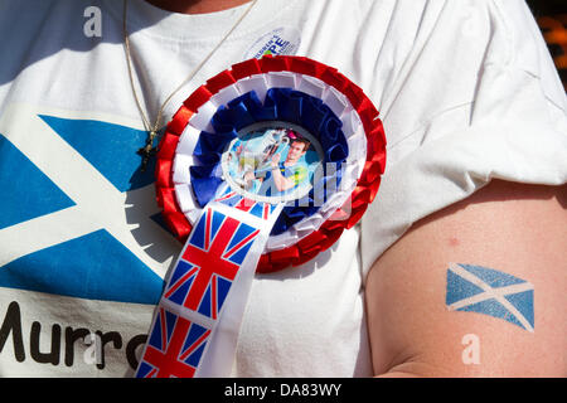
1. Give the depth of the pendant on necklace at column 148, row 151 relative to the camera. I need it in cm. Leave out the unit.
49.1
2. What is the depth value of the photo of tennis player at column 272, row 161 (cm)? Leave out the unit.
47.6
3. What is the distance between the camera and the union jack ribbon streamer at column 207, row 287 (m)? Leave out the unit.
0.453
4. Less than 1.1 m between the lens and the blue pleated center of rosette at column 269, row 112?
Yes
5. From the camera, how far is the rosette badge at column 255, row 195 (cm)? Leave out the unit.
47.1
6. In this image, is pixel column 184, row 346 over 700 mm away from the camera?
No
